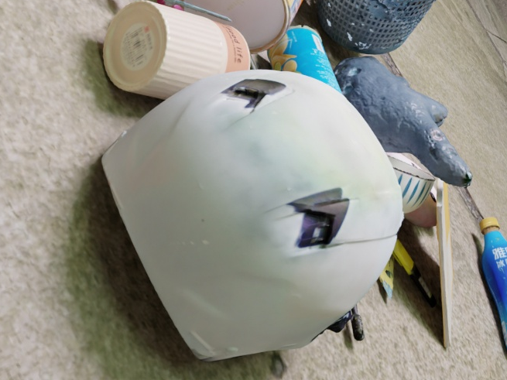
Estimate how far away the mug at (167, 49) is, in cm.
64.2
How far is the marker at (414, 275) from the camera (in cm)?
87.6
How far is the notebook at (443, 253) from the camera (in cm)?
89.5
